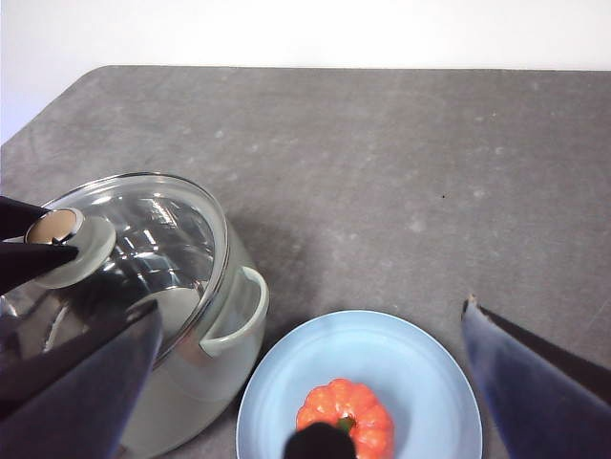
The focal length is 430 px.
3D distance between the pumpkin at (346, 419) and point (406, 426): 7.2 cm
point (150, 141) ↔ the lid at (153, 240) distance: 32.9 cm
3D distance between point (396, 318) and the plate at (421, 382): 5.9 cm
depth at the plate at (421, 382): 38.4 cm
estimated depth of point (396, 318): 40.4 cm
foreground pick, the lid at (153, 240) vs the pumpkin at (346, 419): the pumpkin
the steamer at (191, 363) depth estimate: 31.8 cm
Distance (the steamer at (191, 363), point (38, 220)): 15.9 cm
